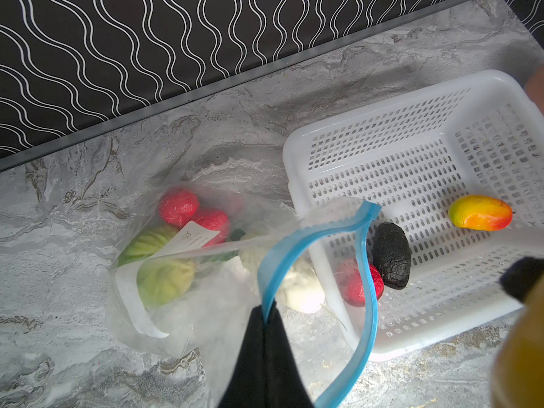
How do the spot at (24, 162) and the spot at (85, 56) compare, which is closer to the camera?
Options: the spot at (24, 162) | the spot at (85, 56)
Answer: the spot at (85, 56)
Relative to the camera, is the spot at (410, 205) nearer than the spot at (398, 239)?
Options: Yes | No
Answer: No
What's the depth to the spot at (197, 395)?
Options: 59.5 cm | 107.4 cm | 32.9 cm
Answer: 32.9 cm
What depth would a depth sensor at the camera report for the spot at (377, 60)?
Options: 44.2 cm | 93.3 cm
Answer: 44.2 cm
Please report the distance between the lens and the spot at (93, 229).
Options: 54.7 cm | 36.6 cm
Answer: 36.6 cm
